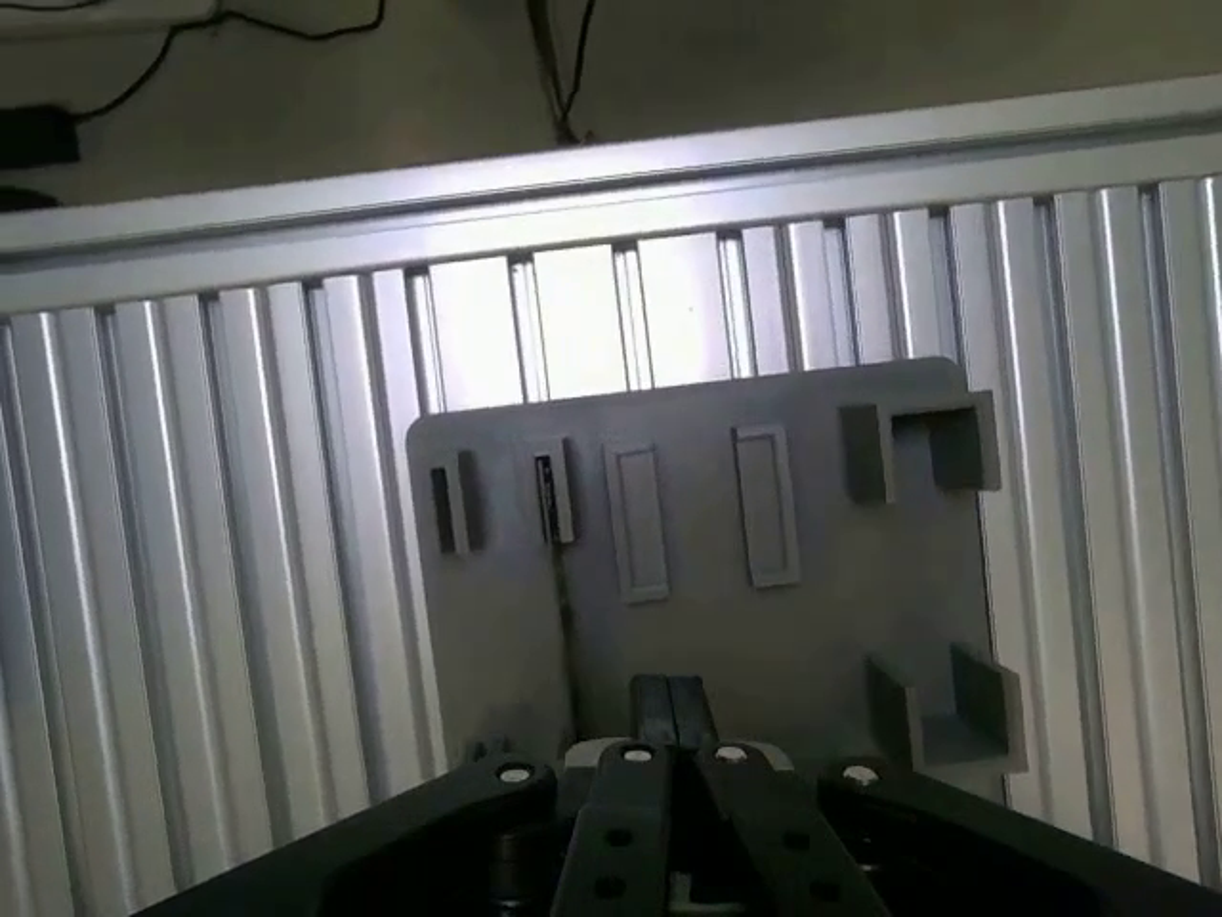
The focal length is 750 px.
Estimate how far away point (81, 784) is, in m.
0.288
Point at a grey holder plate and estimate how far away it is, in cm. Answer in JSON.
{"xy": [770, 535], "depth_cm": 27.1}
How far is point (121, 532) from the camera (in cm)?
28.6
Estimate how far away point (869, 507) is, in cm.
27.8
